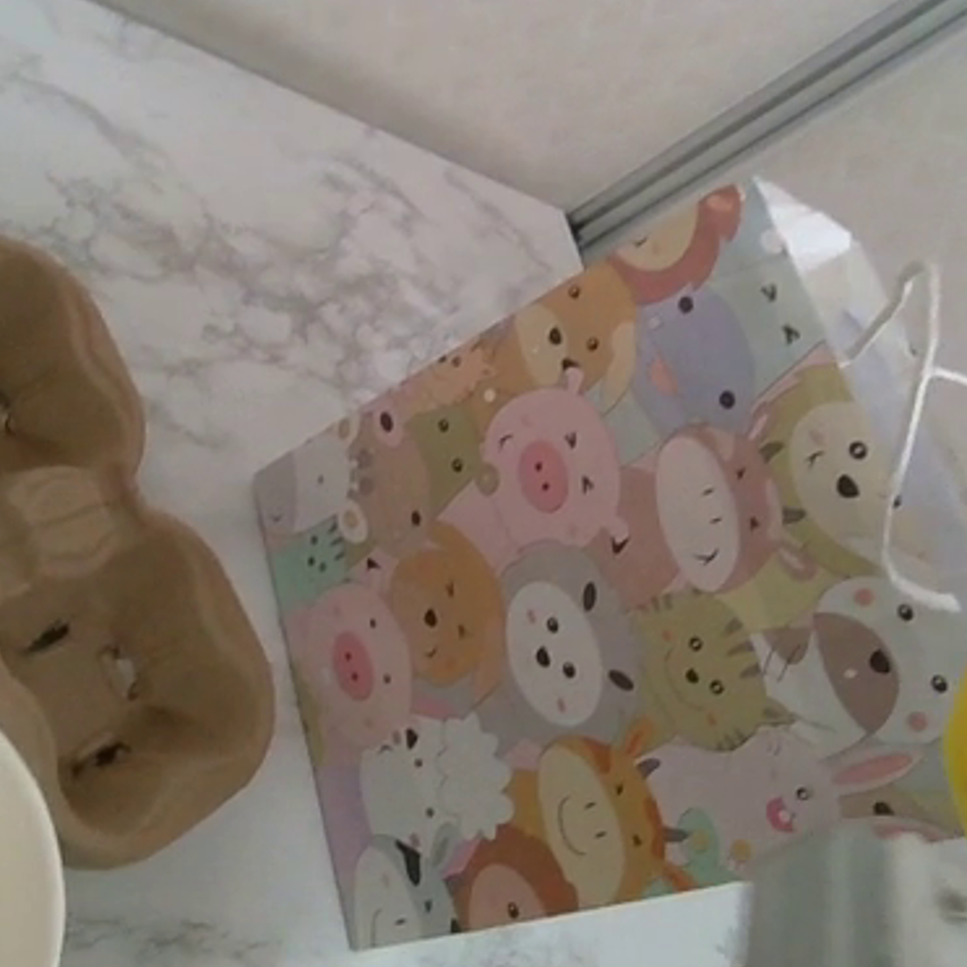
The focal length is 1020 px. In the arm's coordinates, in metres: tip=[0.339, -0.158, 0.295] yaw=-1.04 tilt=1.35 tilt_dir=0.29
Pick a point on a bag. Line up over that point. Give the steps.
Bag: pixel (642, 619)
Going straight down, the gripper lands: left of the image
Offset right in the image ≈ 0.206 m
Offset up in the image ≈ 0.128 m
Image right, in the arm's axes = (cos(yaw), sin(yaw)) = (cos(-1.04), sin(-1.04)) = (0.506, -0.862)
Image up, in the arm's axes = (-sin(yaw), cos(yaw)) = (0.862, 0.506)
Move = offset right × image right + offset up × image up = 0.206 × (0.506, -0.862) + 0.128 × (0.862, 0.506) = (0.215, -0.113) m
Goal = tip + move = (0.339, -0.158) + (0.215, -0.113) = (0.554, -0.271) m
Distance to move = √(0.215² + (-0.113)²) = 0.243 m
Already lined up (within 0.02 m)? 0.243 ≥ 0.02, so no
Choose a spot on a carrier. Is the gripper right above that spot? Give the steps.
Carrier: pixel (29, 540)
Going straight down, the gripper lands: left of the image
Offset right in the image ≈ 0.043 m
Offset up in the image ≈ 0.132 m
Image right, in the arm's axes = (cos(yaw), sin(yaw)) = (cos(-1.04), sin(-1.04)) = (0.506, -0.862)
Image up, in the arm's axes = (-sin(yaw), cos(yaw)) = (0.862, 0.506)
Move = offset right × image right + offset up × image up = 0.043 × (0.506, -0.862) + 0.132 × (0.862, 0.506) = (0.136, 0.030) m
Goal = tip + move = (0.339, -0.158) + (0.136, 0.030) = (0.475, -0.128) m
Distance to move = √(0.136² + 0.030²) = 0.139 m
Lined up (within 0.02 m)? 0.139 ≥ 0.02, so no
